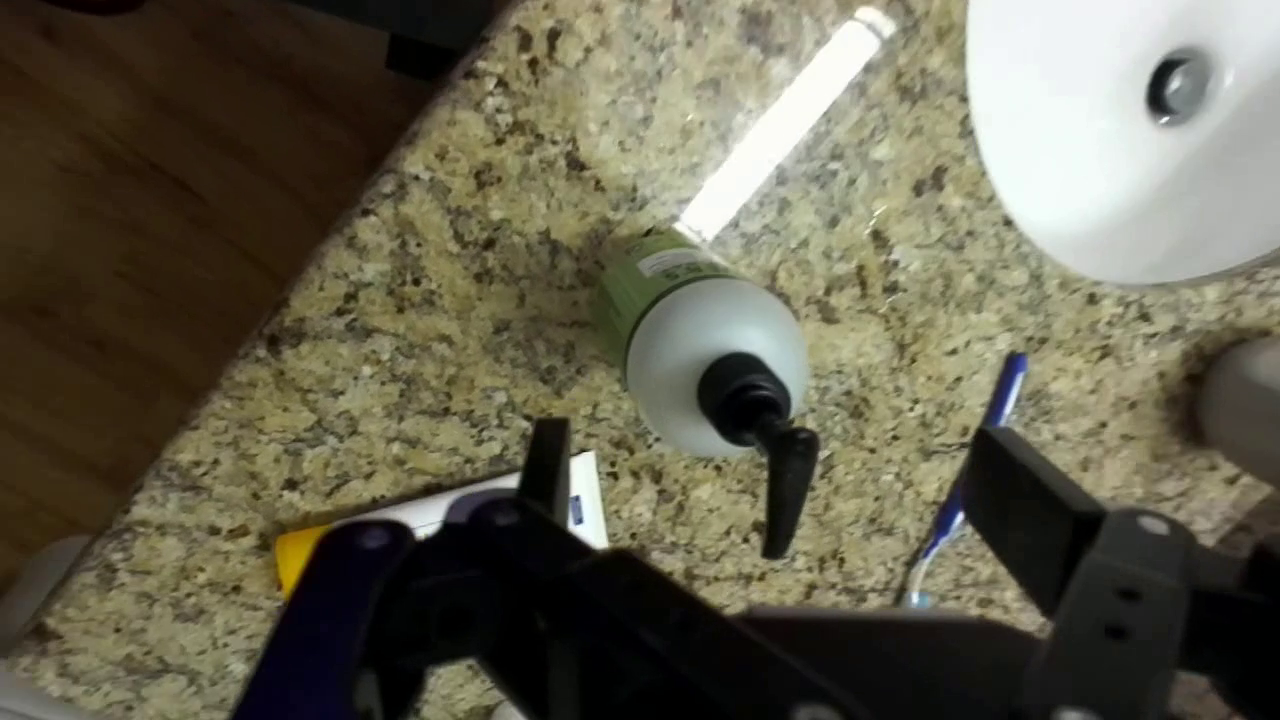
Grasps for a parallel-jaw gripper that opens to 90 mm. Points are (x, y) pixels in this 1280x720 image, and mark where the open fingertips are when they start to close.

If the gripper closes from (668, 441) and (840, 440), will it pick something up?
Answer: Yes

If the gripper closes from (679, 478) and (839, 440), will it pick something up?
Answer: Yes

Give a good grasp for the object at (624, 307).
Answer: [[689, 473], [816, 360]]

